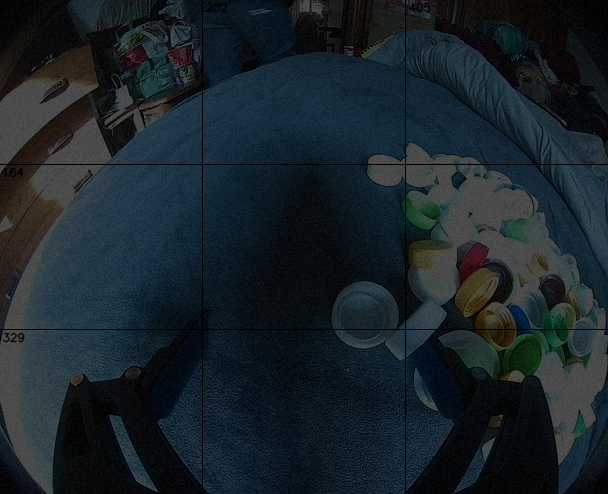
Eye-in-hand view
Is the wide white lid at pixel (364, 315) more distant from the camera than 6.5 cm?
Yep
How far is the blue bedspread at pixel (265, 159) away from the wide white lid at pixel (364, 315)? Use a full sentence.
The direct distance between the blue bedspread at pixel (265, 159) and the wide white lid at pixel (364, 315) works out to 15.1 cm.
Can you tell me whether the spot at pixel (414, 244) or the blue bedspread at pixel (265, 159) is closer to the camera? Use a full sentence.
Out of the spot at pixel (414, 244) and the blue bedspread at pixel (265, 159), closest to the camera is the spot at pixel (414, 244).
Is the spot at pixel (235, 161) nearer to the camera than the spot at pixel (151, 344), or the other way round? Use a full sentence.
For the spot at pixel (151, 344) versus the spot at pixel (235, 161), closer to the camera is the spot at pixel (151, 344).
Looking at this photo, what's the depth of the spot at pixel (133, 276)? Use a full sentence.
The distance between the lens and the spot at pixel (133, 276) is 11.5 cm.
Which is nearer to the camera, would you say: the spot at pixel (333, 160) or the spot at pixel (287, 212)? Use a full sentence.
Between the spot at pixel (333, 160) and the spot at pixel (287, 212), the lens is nearest to the spot at pixel (287, 212).
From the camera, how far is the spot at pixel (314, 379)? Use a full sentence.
The estimated depth of the spot at pixel (314, 379) from the camera is 9.4 cm.
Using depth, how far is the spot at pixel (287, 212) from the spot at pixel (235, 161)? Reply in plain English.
Straight-line distance, the spot at pixel (287, 212) to the spot at pixel (235, 161): 8.0 cm.
